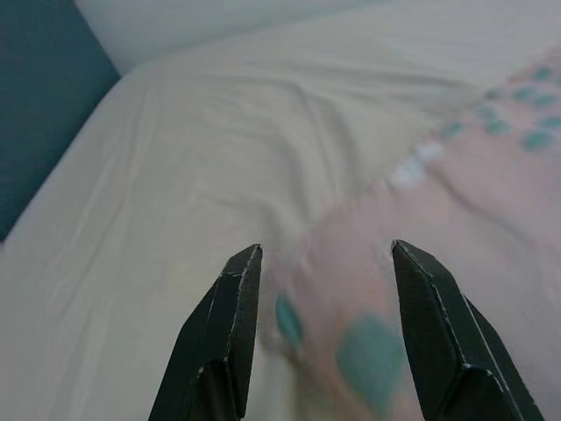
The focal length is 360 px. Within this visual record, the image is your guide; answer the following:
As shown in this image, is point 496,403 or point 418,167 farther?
point 418,167

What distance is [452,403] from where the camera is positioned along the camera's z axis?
0.237ft

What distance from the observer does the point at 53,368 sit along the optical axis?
26.3 centimetres

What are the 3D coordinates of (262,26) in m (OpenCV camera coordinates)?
(-0.053, -0.435, 0.833)

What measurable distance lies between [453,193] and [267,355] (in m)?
0.190

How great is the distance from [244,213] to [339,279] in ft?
0.439

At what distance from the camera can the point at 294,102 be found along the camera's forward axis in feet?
1.642

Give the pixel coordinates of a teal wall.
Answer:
(44, 104)

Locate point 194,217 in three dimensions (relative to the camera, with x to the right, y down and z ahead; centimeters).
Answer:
(-9.3, 0.7, 36.5)

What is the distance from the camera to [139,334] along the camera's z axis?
0.269 m

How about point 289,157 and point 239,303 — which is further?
point 289,157

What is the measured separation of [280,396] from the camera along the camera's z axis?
0.694 feet

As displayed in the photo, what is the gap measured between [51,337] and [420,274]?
0.311 meters

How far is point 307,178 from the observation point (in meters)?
0.369

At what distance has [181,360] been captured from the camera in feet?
0.223

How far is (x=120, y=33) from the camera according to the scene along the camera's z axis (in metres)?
0.829

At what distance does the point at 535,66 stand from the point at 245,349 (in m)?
0.484

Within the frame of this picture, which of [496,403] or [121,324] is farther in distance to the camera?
[121,324]
